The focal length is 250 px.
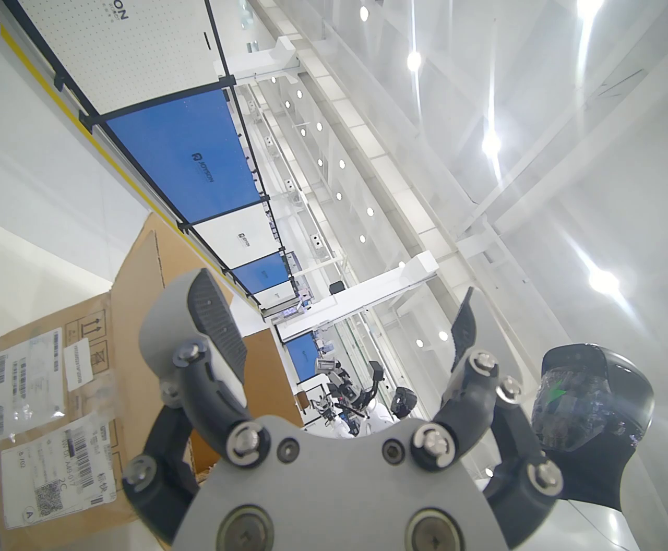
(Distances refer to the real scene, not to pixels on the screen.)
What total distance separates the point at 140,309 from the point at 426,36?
6.669 metres

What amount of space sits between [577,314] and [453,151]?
390.2cm

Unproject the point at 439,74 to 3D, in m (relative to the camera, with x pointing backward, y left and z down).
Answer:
(-4.723, -1.935, -3.988)

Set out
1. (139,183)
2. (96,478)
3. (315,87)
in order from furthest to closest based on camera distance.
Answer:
(315,87) > (139,183) > (96,478)

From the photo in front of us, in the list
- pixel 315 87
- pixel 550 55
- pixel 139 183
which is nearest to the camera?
pixel 139 183

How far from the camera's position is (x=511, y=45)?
3529 mm

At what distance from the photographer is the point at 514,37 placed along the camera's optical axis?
3.440m

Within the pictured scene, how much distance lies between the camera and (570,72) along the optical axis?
307.0cm

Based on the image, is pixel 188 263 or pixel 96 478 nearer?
pixel 96 478

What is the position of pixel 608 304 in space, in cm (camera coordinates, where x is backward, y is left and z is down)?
(-368.7, -428.8, 45.4)

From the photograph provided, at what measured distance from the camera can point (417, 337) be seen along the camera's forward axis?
302.32 inches

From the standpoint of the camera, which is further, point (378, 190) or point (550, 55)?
point (378, 190)

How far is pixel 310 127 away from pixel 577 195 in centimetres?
805.4

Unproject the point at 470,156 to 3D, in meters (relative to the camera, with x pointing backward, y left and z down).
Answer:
(-4.902, -2.592, -2.409)

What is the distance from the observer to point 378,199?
23.260 feet

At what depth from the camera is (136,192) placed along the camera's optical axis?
225.4 centimetres

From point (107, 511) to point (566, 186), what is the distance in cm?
544.6

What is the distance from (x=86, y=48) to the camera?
1.417 meters

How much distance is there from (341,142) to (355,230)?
9.215ft

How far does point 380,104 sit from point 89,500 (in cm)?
761.5

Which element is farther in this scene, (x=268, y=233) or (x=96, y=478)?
(x=268, y=233)

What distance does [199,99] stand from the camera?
78.99 inches

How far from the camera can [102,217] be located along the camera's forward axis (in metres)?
1.628
